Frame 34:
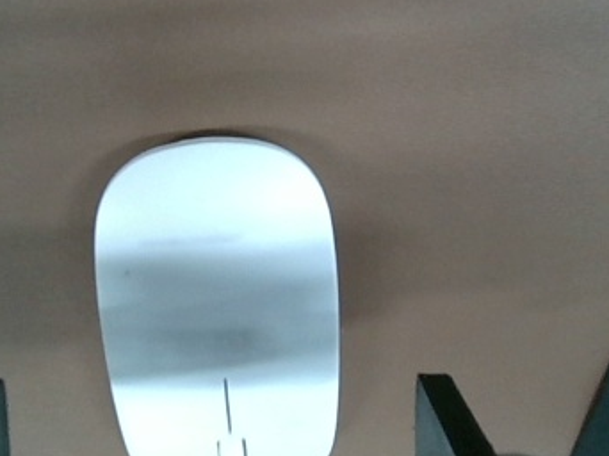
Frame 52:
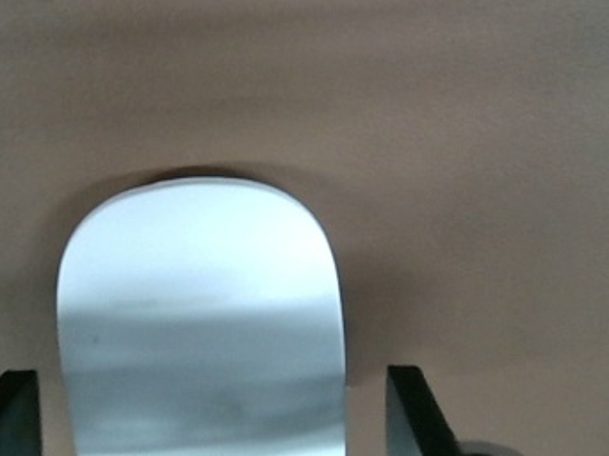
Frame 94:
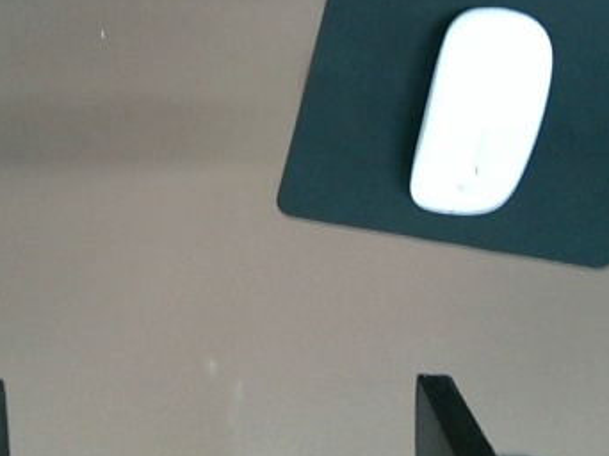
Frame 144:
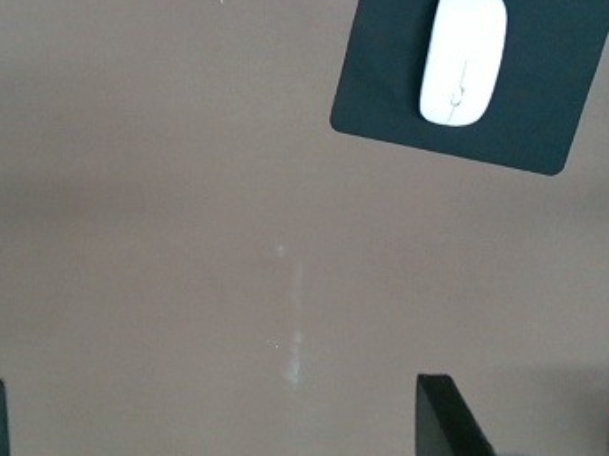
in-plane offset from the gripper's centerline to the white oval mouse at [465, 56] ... 173 mm right, 86 mm up
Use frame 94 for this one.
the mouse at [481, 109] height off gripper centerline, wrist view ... 56 mm up
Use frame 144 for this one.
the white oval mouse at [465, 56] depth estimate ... 544 mm
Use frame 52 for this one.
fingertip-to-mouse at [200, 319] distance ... 31 mm
